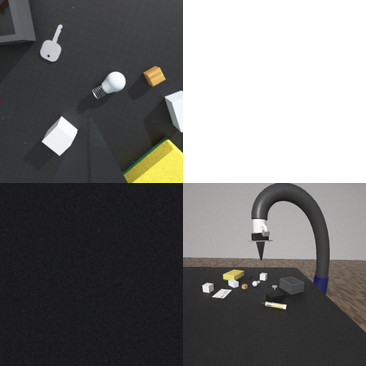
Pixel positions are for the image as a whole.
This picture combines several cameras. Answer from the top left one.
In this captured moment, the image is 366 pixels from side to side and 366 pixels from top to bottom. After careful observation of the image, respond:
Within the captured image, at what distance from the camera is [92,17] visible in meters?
0.24

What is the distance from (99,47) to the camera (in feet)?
0.81

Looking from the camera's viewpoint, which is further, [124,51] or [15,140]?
[15,140]

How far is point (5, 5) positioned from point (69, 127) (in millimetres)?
193

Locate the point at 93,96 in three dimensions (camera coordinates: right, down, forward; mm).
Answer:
(3, 7, 267)

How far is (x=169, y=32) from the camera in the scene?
0.793ft

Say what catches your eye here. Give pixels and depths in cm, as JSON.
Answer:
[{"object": "bolt", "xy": [0, 6], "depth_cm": 22.7}, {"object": "cube", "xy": [59, 136], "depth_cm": 24.7}, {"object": "tray", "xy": [1, 23], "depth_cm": 23.9}, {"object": "key", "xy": [51, 47], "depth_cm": 24.6}, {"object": "block", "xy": [154, 76], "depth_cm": 23.8}, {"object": "bulb", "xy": [110, 84], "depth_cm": 23.6}]

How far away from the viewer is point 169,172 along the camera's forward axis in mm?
259

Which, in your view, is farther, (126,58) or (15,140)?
(15,140)

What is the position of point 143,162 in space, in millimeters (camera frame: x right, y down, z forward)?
(85, 116, 281)

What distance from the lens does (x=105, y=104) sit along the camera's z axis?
0.27 m

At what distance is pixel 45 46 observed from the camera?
246 millimetres

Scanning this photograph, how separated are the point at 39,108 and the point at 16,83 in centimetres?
5.2

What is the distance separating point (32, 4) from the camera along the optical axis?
0.23m

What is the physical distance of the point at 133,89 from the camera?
0.865ft

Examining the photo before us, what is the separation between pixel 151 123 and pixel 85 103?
11.1cm

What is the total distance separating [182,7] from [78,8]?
143 mm

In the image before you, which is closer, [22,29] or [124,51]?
[22,29]
